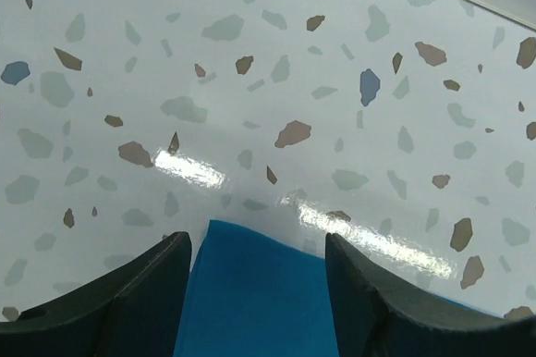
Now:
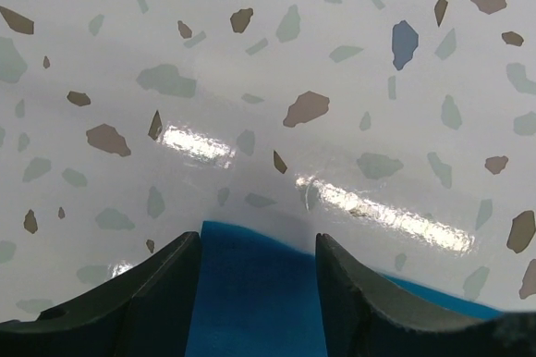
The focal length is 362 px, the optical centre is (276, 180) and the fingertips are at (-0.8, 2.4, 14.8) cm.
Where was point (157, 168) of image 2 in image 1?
[174, 178]
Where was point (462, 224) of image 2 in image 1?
[415, 227]
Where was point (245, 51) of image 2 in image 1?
[246, 88]
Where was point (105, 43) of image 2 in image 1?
[137, 79]
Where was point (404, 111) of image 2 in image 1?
[369, 138]
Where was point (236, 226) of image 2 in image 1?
[236, 225]
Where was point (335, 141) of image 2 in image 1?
[315, 159]
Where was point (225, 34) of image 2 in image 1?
[231, 75]
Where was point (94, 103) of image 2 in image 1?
[126, 124]
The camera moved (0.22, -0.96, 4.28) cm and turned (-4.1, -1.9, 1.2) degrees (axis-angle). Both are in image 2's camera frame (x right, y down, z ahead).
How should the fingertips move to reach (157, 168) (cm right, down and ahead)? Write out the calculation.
Same point in image 1: (174, 178)
Lens distortion: small
Corrected for the turn = (174, 178) rotated by (4.1, 1.9, -1.2) degrees = (186, 154)
Disparity in x = 186 - 157 = 29 px
Pixels from centre = 186 - 276 = -90 px
Depth = (focal length * move right - pixels from centre * move ahead) / disparity = (362 * 0.22 - (-90) * 4.28) / 29 = (79.64 - (-385.2)) / 29 = 464.84 / 29 = 16.0 cm
Right of the camera = (x - centre x) * depth / focal length = (157 - 276) * 16.0 / 362 = -5.3 cm
Down from the camera = (y - centre y) * depth / focal length = (168 - 180) * 16.0 / 362 = -0.5 cm
Offset = (right, down, depth) - fingertips = (-5.3, -0.5, 16.0) - (-0.8, 2.4, 14.8) = (-4.5, -2.9, 1.2) cm
Would the fingertips close on that exact spot? no
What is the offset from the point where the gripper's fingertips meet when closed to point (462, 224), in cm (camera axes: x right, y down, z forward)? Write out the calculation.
Same point in image 1: (415, 227)
Lens distortion: small
Corrected for the turn = (415, 227) rotated by (4.1, 1.9, -1.2) degrees = (429, 198)
Disparity in x = 429 - 462 = -33 px
Pixels from centre = 429 - 276 = 153 px
Depth = (focal length * move right - pixels from centre * move ahead) / disparity = (362 * 0.22 - 153 * 4.28) / (-33) = (79.64 - 654.84) / (-33) = -575.2 / (-33) = 17.4 cm
Right of the camera = (x - centre x) * depth / focal length = (462 - 276) * 17.4 / 362 = 8.9 cm
Down from the camera = (y - centre y) * depth / focal length = (224 - 180) * 17.4 / 362 = 2.1 cm
Offset = (right, down, depth) - fingertips = (8.9, 2.1, 17.4) - (-0.8, 2.4, 14.8) = (9.7, -0.3, 2.6) cm
Would the fingertips close on that exact spot? no
